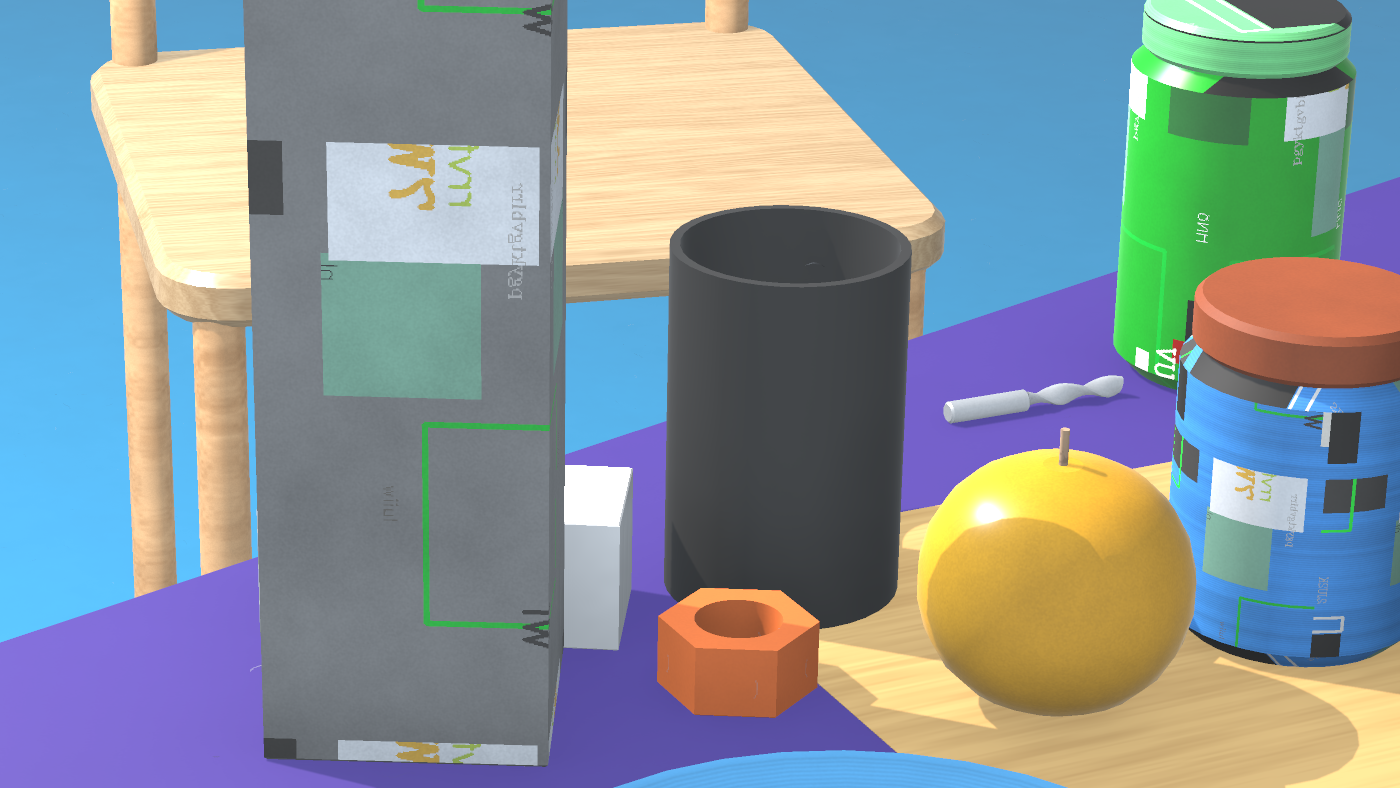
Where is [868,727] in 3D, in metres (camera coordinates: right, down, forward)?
(0.046, 0.090, 1.007)

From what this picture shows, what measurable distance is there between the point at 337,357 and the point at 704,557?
16.4 centimetres

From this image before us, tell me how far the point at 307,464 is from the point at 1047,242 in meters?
2.487

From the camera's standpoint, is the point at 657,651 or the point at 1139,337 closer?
the point at 657,651

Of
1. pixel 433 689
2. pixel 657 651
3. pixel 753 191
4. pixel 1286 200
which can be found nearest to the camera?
pixel 433 689

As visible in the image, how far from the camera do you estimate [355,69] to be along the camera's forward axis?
0.911 m

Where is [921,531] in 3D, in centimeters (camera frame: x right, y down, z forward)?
(6.7, 4.2, 112.8)

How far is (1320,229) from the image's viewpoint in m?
1.216

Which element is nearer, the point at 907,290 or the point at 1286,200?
the point at 907,290

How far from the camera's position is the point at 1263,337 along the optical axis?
3.320 ft

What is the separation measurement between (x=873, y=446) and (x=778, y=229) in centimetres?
7.6

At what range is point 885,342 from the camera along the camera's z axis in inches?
41.03

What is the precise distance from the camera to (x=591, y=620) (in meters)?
1.045

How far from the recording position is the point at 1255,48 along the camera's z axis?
1.186 m

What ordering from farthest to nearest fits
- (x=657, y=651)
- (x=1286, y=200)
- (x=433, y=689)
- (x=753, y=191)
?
(x=753, y=191) > (x=1286, y=200) > (x=657, y=651) > (x=433, y=689)

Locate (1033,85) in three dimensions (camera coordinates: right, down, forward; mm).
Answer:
(345, -319, 3844)

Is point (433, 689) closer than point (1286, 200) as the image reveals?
Yes

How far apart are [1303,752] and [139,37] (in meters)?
1.423

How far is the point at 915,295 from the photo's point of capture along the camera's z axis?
2064 millimetres

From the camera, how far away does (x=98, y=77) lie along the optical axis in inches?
89.67

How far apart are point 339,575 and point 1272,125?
38.4cm

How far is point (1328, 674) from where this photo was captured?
104.2 centimetres

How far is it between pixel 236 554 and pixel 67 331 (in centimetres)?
116.8
